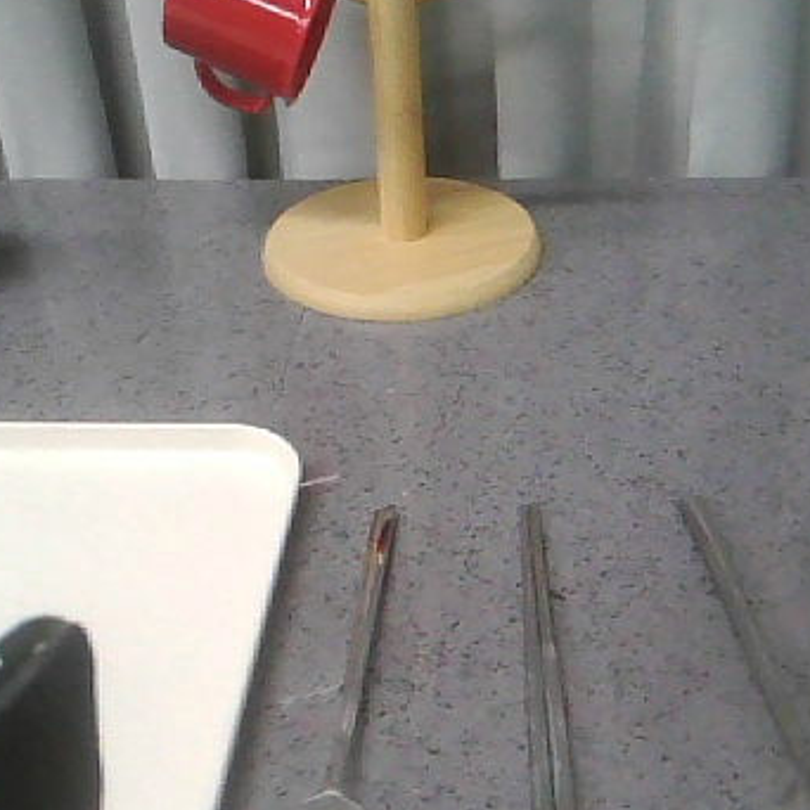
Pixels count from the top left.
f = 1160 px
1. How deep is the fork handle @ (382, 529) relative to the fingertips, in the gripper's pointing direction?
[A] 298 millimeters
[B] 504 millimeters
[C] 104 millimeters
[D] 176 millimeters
[A]
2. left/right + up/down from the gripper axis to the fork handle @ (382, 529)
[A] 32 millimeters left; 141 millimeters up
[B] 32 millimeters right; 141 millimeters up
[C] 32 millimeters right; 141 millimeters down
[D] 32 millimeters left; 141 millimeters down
[D]
